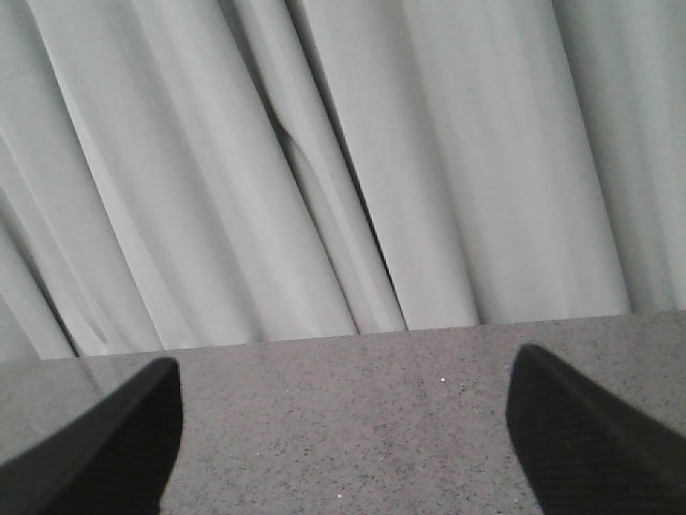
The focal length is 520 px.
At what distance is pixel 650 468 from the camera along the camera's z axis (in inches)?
2.73

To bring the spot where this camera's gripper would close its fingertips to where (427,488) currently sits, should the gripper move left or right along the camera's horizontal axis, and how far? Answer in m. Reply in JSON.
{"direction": "right", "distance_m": 0.066}

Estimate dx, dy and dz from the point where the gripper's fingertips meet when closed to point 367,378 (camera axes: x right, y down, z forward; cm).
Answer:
(2.3, 12.4, 50.6)

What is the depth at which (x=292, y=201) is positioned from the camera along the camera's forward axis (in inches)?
27.48

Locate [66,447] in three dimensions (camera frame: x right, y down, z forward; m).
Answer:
(-0.042, 0.030, 0.079)

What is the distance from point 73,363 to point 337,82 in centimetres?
73.6

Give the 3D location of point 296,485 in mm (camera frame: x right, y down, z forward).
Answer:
(-48, 223, 493)

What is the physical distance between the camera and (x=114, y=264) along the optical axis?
86.6 centimetres

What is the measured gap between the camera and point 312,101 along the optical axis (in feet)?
2.070

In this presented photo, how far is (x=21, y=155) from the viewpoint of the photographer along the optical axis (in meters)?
0.796

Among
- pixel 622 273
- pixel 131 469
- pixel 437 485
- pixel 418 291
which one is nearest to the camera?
pixel 131 469

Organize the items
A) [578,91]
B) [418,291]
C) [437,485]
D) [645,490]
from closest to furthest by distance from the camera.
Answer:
[645,490], [437,485], [578,91], [418,291]

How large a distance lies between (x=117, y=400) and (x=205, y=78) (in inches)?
25.08

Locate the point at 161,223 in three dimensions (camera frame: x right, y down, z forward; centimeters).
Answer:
(-27.4, -3.3, 77.6)

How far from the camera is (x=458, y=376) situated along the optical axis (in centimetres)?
57.2

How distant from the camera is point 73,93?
28.39 inches

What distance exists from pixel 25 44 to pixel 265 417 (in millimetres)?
612

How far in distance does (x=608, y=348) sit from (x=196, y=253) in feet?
1.835

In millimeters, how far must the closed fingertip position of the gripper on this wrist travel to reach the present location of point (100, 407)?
51

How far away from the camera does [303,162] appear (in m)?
0.677

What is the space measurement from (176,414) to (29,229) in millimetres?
917

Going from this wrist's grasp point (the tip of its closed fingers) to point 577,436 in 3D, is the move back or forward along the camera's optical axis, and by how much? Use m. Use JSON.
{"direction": "back", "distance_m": 0.028}

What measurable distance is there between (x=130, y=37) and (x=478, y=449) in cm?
64.7

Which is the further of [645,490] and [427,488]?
[427,488]

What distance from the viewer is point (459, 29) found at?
55.4 cm

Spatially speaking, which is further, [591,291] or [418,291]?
[418,291]

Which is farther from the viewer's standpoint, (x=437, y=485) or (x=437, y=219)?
(x=437, y=219)
